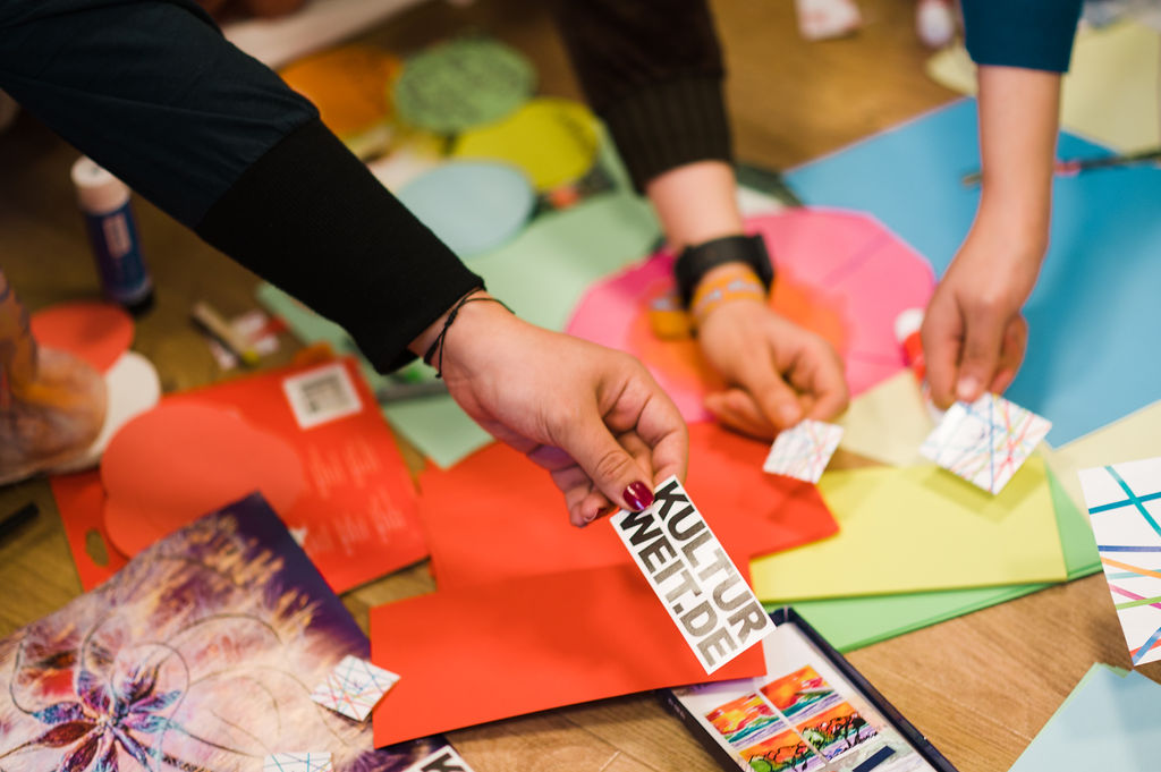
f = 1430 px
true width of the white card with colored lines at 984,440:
6 centimetres.
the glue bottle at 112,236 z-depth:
96 centimetres.
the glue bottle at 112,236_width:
3 centimetres.
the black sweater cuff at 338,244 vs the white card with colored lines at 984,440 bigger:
The black sweater cuff.
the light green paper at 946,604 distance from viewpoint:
80 centimetres.
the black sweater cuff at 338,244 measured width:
8 centimetres.
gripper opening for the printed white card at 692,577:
4 centimetres.
